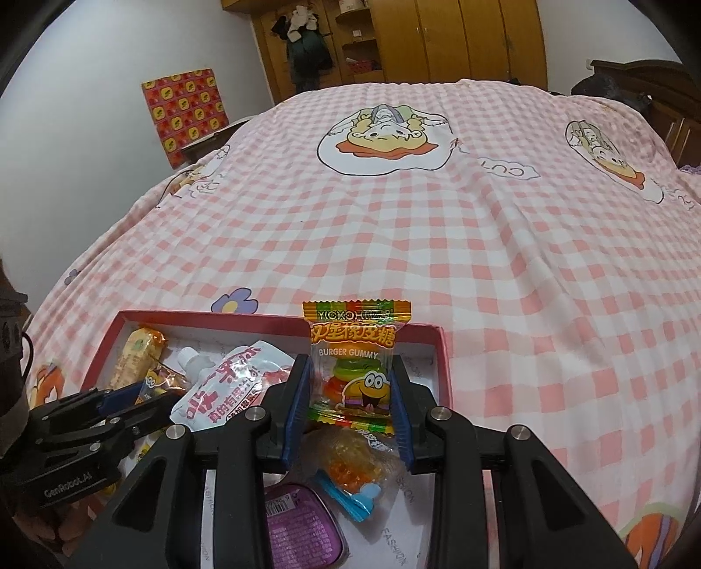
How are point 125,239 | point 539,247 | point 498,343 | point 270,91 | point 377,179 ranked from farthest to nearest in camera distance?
1. point 270,91
2. point 125,239
3. point 377,179
4. point 539,247
5. point 498,343

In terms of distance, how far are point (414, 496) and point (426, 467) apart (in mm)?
59

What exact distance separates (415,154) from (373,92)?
0.38m

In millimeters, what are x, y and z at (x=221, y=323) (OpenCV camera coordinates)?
(-86, 19, 164)

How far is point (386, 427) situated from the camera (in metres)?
0.10

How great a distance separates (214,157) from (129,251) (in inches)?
16.03

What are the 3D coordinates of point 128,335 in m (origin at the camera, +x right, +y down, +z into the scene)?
(-0.221, 0.041, 0.197)

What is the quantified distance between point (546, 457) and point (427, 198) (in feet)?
0.95

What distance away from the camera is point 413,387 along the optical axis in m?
0.09

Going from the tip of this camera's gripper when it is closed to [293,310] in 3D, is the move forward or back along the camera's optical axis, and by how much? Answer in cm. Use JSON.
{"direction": "forward", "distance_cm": 6.9}

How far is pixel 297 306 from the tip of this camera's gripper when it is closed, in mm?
88

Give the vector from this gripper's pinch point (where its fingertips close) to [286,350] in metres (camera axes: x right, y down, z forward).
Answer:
(-0.041, -0.002, 0.032)

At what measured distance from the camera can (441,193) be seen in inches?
11.56

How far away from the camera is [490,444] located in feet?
0.21

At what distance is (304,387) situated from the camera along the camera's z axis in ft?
0.31

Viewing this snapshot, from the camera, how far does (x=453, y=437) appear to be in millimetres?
65

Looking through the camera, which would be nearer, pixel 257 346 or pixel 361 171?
pixel 257 346

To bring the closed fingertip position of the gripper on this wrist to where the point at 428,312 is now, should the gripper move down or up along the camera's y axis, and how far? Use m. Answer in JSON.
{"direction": "up", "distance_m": 0.025}

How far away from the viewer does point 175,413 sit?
0.10 metres

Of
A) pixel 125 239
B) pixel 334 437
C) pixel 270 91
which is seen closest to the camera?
pixel 334 437

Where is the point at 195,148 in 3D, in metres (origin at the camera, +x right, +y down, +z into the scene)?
(-1.205, -1.130, 1.600)

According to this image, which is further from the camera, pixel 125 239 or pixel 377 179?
pixel 125 239

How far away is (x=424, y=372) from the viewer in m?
0.14

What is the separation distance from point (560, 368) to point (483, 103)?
25.58 inches

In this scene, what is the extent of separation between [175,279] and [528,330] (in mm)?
335

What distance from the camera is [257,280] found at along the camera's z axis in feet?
0.77
